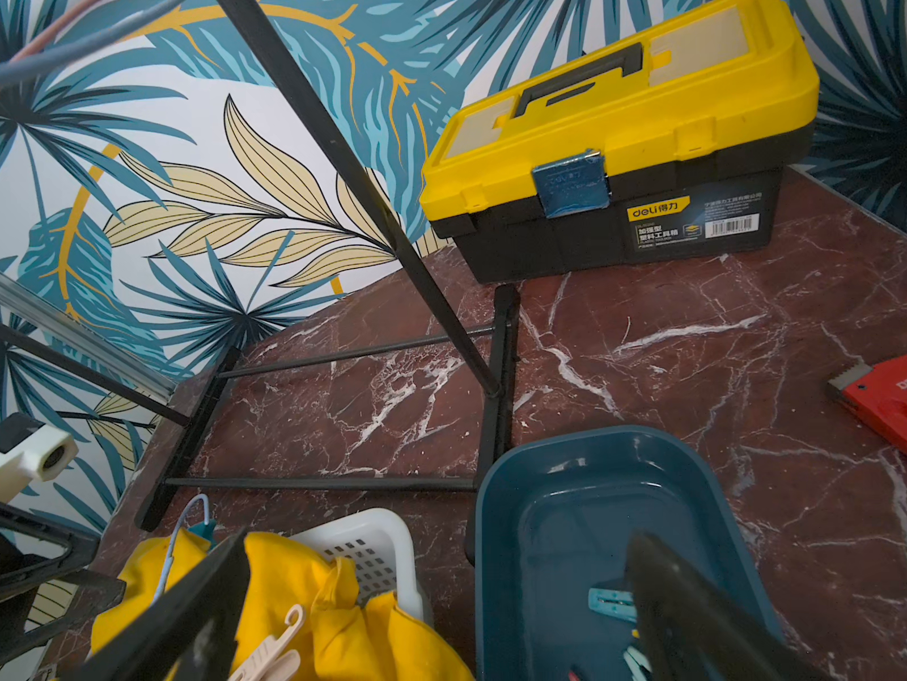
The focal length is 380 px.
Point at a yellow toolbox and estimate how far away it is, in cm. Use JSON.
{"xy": [617, 162], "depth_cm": 35.0}
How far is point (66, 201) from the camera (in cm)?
62.4
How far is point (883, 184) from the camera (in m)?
0.384
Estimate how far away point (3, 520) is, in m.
0.228
